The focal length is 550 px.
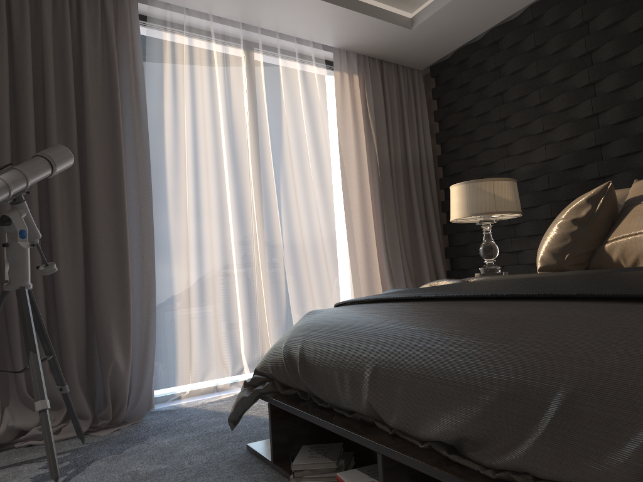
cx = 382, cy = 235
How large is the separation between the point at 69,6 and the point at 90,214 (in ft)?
4.00

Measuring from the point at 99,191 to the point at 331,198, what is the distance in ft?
5.41

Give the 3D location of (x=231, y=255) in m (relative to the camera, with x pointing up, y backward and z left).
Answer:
(-0.13, -3.57, 0.97)

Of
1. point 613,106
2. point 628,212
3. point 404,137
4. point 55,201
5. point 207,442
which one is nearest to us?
point 628,212

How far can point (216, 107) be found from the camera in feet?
11.9

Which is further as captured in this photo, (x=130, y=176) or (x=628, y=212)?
(x=130, y=176)

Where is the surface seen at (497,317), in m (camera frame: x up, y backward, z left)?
(-0.19, -1.28, -0.26)

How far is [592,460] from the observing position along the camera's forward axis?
0.89m

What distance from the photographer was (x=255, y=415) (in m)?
2.91

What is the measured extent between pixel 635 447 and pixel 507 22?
3802 mm

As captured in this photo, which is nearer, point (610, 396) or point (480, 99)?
point (610, 396)

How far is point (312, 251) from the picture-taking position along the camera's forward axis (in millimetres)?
4052

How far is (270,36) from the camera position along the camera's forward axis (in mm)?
3997

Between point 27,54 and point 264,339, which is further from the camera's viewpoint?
point 264,339

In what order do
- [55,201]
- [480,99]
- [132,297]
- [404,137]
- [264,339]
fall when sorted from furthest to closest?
[404,137], [480,99], [264,339], [132,297], [55,201]

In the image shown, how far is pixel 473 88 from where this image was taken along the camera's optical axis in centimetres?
438

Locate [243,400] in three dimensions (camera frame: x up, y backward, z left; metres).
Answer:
(-0.65, -2.17, 0.54)

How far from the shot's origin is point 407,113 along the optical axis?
4786mm

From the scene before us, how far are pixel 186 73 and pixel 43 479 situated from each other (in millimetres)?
2487

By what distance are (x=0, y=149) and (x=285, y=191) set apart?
66.9 inches

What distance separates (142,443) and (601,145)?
3035 mm

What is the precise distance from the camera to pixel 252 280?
3667 millimetres

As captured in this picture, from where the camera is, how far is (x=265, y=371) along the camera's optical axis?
2173 mm
